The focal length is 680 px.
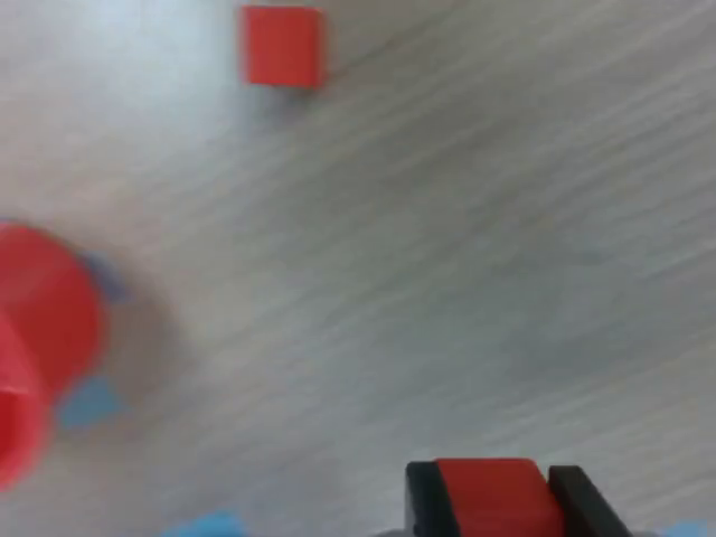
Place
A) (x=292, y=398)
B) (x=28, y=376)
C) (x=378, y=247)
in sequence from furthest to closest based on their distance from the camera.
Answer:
(x=292, y=398) > (x=378, y=247) > (x=28, y=376)

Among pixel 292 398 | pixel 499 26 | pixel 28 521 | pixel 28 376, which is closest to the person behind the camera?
pixel 28 376

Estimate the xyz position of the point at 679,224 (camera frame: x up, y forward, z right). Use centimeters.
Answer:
(1.8, 26.7, 12.5)

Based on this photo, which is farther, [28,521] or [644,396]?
[28,521]

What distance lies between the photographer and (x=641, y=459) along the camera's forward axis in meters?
0.299

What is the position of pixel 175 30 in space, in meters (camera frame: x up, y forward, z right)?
(0.090, 0.258, -0.068)

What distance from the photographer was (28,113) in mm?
272

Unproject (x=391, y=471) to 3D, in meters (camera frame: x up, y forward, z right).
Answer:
(-0.091, 0.311, 0.015)

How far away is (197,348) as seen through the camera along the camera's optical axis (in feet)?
0.983

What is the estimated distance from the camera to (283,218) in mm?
278

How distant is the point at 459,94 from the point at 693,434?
17.5 cm

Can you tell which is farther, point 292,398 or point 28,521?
point 28,521

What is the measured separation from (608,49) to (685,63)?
28 millimetres

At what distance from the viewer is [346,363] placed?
0.972 feet

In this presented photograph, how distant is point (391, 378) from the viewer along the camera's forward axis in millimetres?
297

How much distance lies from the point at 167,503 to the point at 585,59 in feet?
0.872

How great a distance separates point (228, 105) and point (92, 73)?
5.3cm

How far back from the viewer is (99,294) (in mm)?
277

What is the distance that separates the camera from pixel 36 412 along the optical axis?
22.3 centimetres

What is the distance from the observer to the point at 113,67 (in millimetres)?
264

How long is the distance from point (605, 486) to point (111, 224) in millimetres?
241

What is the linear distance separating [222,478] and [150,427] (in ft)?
0.133
